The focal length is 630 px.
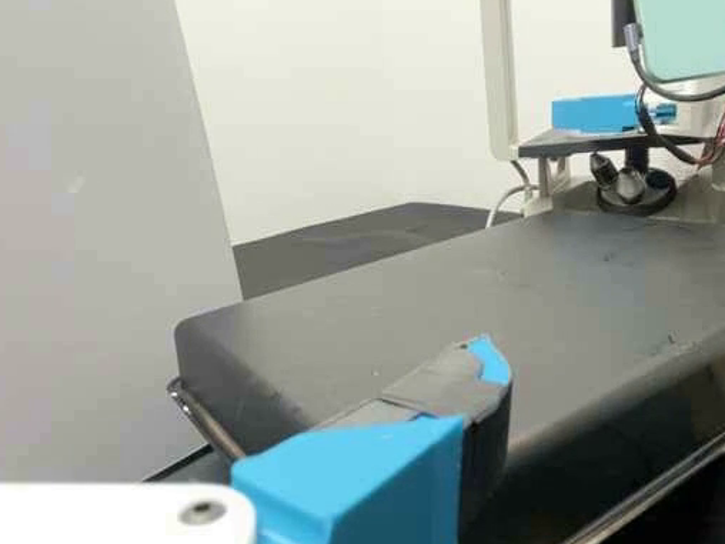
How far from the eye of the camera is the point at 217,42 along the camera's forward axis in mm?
1154

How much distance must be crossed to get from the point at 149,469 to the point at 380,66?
3.566 ft

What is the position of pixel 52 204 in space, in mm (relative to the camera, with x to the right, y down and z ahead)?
(-188, -40, 402)

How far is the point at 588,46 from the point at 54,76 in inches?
34.05

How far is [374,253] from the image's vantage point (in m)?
1.006

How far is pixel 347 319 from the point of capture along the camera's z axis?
1.246ft

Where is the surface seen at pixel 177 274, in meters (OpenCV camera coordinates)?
(-0.131, 0.002, 0.462)

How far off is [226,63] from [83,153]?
817 mm

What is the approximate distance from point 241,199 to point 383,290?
851 mm

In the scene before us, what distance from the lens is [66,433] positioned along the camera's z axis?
42.5 centimetres

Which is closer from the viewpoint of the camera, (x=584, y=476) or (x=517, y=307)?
(x=584, y=476)

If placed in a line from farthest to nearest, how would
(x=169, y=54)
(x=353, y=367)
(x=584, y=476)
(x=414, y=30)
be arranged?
(x=414, y=30), (x=169, y=54), (x=353, y=367), (x=584, y=476)

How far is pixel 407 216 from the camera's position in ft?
4.138

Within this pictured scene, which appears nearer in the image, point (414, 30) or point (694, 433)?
point (694, 433)

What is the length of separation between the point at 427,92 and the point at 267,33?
333 millimetres

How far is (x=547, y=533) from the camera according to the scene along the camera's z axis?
22.2cm

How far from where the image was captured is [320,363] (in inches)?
12.83

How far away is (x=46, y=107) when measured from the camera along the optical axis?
0.393 metres

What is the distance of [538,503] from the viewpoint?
22.0cm

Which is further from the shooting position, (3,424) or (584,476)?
(3,424)

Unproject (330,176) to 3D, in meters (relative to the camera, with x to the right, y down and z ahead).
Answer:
(-0.066, -0.199, 1.336)

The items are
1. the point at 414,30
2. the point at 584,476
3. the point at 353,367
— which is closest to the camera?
the point at 584,476

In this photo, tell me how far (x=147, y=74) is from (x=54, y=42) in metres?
0.056
